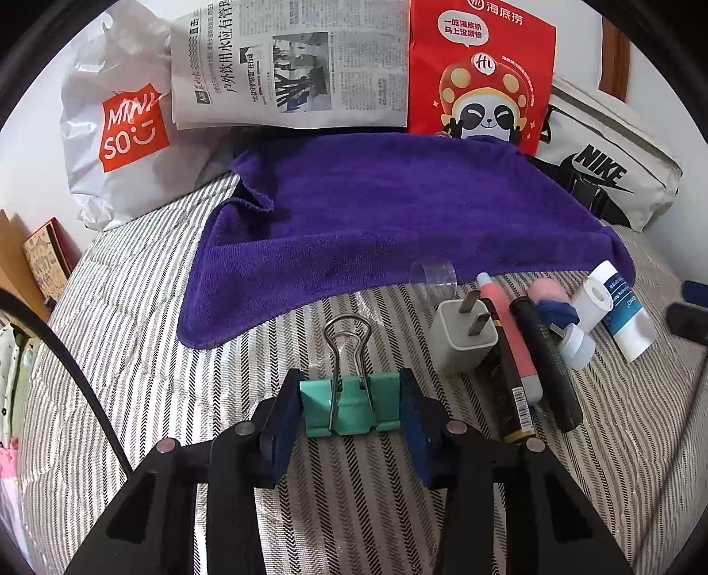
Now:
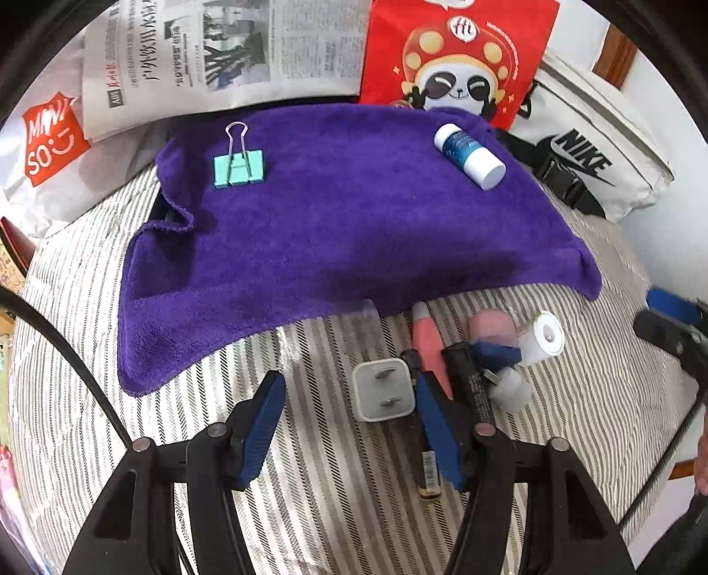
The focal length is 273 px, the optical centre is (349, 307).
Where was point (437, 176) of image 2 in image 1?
[480, 190]
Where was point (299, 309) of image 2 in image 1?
[379, 269]
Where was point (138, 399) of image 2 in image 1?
[196, 352]
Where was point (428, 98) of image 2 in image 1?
[464, 129]
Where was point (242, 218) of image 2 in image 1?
[316, 212]
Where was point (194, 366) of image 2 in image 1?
[266, 324]
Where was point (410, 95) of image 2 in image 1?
[449, 126]
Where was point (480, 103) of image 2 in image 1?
[507, 131]
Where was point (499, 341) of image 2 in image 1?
[558, 300]
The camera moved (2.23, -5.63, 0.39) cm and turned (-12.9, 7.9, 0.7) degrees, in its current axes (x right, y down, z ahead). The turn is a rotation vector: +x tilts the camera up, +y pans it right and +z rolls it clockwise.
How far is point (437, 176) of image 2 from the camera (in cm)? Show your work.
Match in image 1: (480, 190)
Lens distortion: too large to triangulate
Depth by eye ≈ 22.4 cm
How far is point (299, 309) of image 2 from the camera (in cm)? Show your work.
Match in image 1: (379, 269)
Lens distortion: small
With the camera's turn undone = (379, 269) rotated by (12.9, -7.9, -0.7) degrees = (341, 203)
Shift in y = 203 - 309 = -106 px
Pixels from centre = 203 - 307 = -104 px
Depth = (focal length * move down - pixels from centre * move ahead) / shift = (273 * (-5.63) - (-104) * 0.39) / (-106) = (-1536.99 - (-40.56)) / (-106) = -1496.43 / (-106) = 14.1 cm
